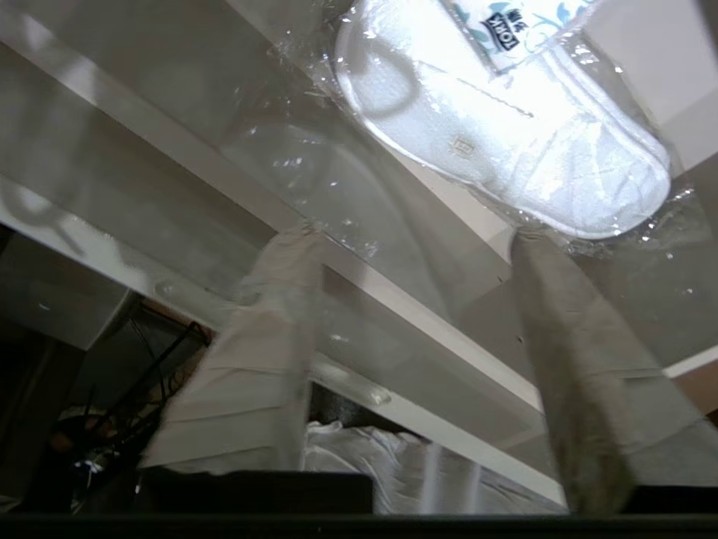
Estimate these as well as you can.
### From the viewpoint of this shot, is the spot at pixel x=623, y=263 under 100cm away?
yep

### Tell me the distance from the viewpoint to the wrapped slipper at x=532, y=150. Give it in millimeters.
325

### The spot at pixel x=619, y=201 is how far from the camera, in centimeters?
35.0

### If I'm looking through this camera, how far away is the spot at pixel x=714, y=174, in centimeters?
36.8

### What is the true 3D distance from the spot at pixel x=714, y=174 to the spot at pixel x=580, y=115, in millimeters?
154

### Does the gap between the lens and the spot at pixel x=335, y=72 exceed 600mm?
nope

